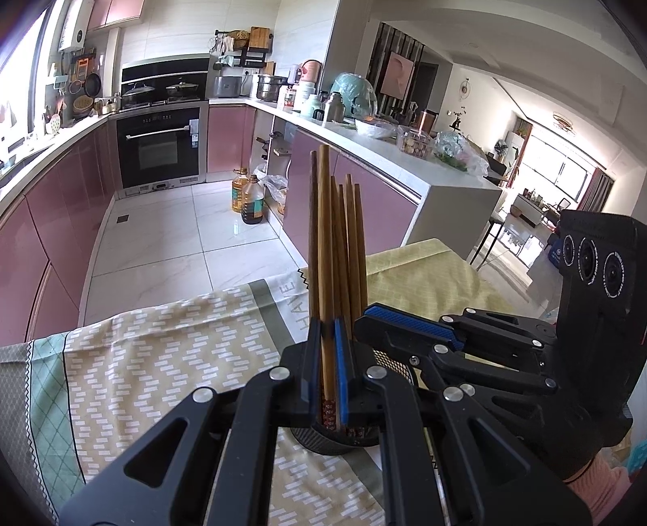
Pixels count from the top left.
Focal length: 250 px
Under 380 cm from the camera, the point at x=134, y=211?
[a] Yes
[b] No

[a]

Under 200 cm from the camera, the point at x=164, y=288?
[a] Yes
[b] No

[a]

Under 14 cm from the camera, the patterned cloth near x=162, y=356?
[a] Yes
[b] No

[b]

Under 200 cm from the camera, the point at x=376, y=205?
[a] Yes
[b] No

[a]

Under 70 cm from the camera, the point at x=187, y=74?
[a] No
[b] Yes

[a]

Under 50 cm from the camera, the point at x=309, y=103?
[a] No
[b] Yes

[a]

